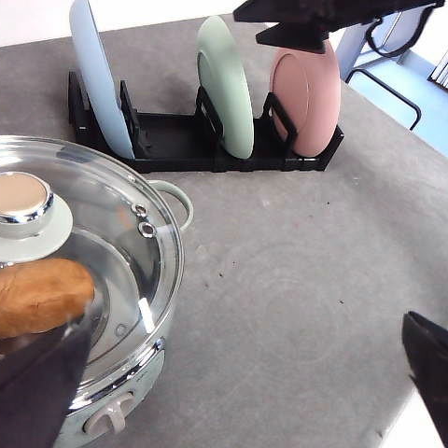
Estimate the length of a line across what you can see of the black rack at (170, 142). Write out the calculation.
Real span ≈ 11.6 cm
Edges: (199, 169), (207, 94)
Apparent span = √((207 − 199)² + (169 − 94)²) = 75 px
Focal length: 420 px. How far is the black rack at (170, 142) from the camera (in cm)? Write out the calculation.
Depth = focal length × real span / apparent span = 420 × 11.6 / 75 = 65.0 cm
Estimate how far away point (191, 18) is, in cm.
100.0
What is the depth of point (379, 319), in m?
0.569
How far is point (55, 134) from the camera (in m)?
0.611
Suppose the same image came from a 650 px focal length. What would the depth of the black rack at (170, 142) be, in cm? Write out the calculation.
Depth = focal length × real span / apparent span = 650 × 11.6 / 75 = 100.5 cm
